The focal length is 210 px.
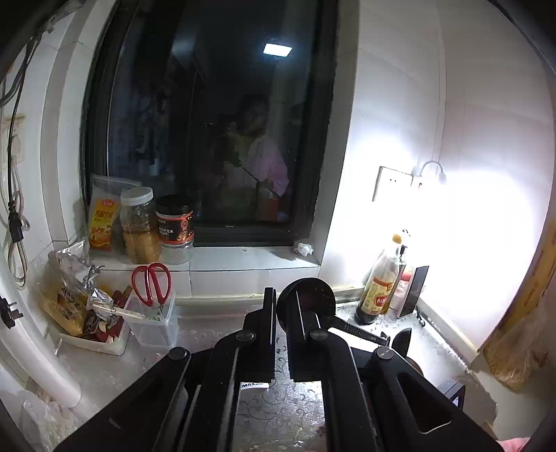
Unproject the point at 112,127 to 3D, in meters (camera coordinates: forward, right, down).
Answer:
(0.347, -0.400, -0.271)

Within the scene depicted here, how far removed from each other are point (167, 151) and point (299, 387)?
0.572 metres

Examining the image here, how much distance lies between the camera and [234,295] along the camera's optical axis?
46.0 cm

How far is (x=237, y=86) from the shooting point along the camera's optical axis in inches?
15.57

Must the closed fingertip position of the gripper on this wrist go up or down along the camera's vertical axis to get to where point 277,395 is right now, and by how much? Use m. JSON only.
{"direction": "down", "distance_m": 0.239}

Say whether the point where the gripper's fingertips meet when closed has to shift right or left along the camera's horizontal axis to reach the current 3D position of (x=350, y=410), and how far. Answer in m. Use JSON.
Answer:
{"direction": "right", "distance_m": 0.020}

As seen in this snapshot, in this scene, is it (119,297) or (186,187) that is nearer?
(119,297)

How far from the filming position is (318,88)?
398 mm

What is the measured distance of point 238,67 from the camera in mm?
373

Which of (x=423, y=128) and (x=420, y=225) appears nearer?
(x=423, y=128)

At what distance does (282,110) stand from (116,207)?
44.3cm

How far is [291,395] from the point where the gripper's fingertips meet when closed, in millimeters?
295

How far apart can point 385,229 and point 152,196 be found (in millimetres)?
542

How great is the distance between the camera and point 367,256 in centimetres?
52.0

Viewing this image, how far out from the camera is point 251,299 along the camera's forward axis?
1.519ft

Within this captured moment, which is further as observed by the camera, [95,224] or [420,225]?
[420,225]

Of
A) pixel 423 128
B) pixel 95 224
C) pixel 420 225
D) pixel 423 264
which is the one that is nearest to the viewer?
pixel 95 224

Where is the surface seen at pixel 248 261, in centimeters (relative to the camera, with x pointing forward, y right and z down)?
(46.7, -6.3, 5.0)

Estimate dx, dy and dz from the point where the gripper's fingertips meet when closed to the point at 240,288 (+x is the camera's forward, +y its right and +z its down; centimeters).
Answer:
(32.6, -8.1, 7.6)

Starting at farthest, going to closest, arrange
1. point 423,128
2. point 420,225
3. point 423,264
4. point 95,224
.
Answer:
point 420,225 → point 423,264 → point 423,128 → point 95,224

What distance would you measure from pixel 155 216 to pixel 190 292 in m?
0.180

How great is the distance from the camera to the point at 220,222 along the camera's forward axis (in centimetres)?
51.4

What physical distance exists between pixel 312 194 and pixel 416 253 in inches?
12.39

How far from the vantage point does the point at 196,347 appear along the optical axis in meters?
0.367

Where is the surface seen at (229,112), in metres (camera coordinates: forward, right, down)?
(0.421, -0.110, -0.290)

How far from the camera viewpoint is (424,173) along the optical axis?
1.384 ft

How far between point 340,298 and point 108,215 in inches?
24.05
